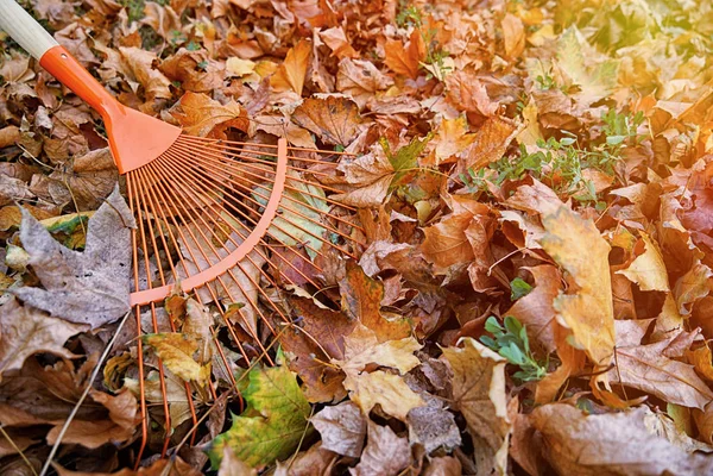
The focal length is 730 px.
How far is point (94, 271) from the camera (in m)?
0.758
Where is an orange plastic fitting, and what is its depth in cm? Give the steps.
Pixel: (115, 116)
Edges: (46, 51), (158, 156)
Apparent span = √((158 - 46)² + (156 - 51)²) = 154 px
Actual span ≈ 18.5 cm
Distance = focal length · actual span / apparent span = 730 · 18.5 / 154 = 87.7 cm
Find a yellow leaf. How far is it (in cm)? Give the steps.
Pixel: (588, 281)
Edges: (565, 206), (603, 364)
Apparent span = √((603 - 565)² + (364 - 206)²) = 163 px
Actual span ≈ 15.2 cm
Distance = focal length · actual span / apparent span = 730 · 15.2 / 163 = 68.1 cm
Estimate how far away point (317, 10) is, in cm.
112.7
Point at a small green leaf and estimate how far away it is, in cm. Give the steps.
Pixel: (266, 419)
Edges: (216, 468), (295, 376)
Apparent span = √((295 - 216)² + (468 - 376)²) = 121 px
Actual span ≈ 11.6 cm
Distance = focal length · actual span / apparent span = 730 · 11.6 / 121 = 70.0 cm
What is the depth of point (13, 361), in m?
0.672
